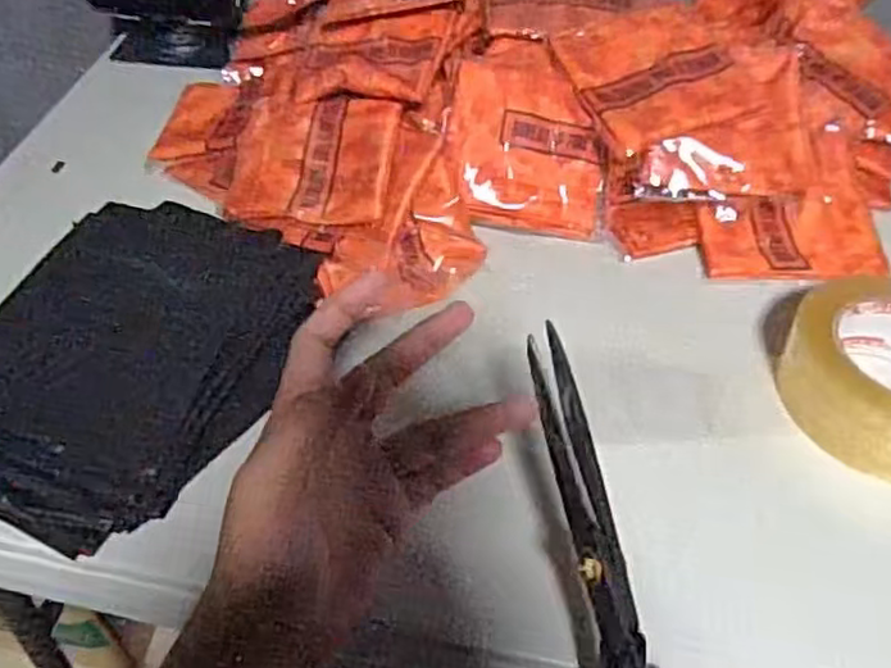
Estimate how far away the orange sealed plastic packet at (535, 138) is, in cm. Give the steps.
Opposite edges: (524, 38), (524, 231)
True size: about 15.2 cm
Apparent size = 231 - 38 = 193 px
Focal length: about 820 px
Distance = focal length * true size / apparent size = 820 * 15.2 / 193 = 64.6 cm
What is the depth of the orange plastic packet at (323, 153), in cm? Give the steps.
Opposite edges: (234, 159), (394, 159)
True size: about 12.5 cm
Apparent size = 394 - 234 = 160 px
Distance = focal length * true size / apparent size = 820 * 12.5 / 160 = 64.1 cm
